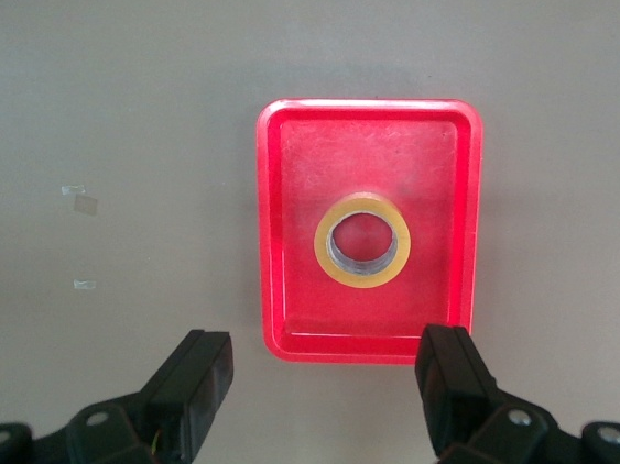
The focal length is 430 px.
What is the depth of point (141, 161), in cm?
54.7
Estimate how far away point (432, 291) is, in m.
0.559
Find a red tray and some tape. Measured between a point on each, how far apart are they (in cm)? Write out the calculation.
Red tray: pixel (385, 167), depth: about 53.4 cm
Tape: pixel (358, 274), depth: about 51.4 cm
Gap in the image plane: about 13.5 cm
Depth gap = 53.4 - 51.4 = 2.0 cm
Distance = sqrt(gap in the image plane^2 + depth gap^2) = sqrt(13.5^2 + 2.0^2) = 13.6 cm
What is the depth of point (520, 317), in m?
0.561
